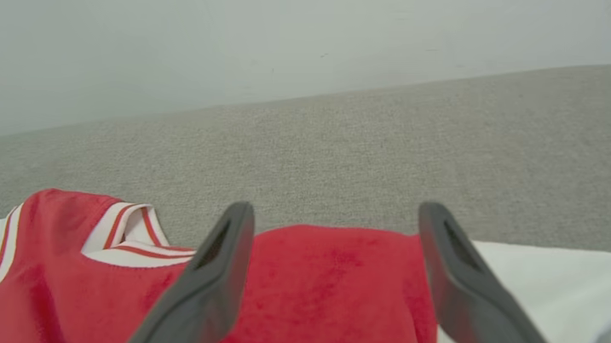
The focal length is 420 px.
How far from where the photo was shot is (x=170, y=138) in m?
0.365

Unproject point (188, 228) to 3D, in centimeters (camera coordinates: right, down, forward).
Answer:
(-7.1, 3.5, 25.7)

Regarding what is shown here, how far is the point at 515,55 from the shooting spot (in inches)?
20.19

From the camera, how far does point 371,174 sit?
0.272 m

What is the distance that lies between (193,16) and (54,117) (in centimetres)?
27.0

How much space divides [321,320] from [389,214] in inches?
3.57

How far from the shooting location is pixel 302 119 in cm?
35.8

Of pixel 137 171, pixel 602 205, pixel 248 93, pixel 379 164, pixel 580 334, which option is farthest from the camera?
pixel 248 93

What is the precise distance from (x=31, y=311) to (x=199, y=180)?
0.128 meters

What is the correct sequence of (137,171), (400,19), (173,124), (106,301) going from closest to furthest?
(106,301) → (137,171) → (173,124) → (400,19)

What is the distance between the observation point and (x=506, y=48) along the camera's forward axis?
0.509m

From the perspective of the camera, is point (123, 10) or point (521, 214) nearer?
point (521, 214)

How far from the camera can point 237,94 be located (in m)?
0.576

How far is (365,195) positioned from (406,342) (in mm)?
114

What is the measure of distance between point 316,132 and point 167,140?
13.2cm

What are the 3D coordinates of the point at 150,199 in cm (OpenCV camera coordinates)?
(-10.6, 1.9, 29.0)

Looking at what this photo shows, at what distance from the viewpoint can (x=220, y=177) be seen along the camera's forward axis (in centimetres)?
29.6

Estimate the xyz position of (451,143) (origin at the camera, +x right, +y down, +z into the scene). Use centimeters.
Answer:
(10.3, -2.0, 28.9)

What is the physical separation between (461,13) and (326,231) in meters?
0.410

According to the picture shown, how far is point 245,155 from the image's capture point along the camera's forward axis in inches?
12.51

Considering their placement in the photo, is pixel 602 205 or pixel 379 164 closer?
pixel 602 205

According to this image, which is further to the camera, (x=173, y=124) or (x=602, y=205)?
(x=173, y=124)

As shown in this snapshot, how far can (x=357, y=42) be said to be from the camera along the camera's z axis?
1.714 feet
